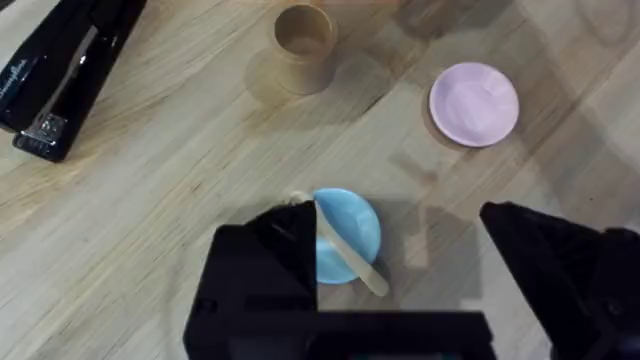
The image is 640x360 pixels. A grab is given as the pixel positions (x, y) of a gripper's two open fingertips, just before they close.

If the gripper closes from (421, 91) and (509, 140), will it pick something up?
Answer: Yes

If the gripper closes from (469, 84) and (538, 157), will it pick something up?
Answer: No

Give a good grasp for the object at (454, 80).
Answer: [[434, 74], [505, 142]]

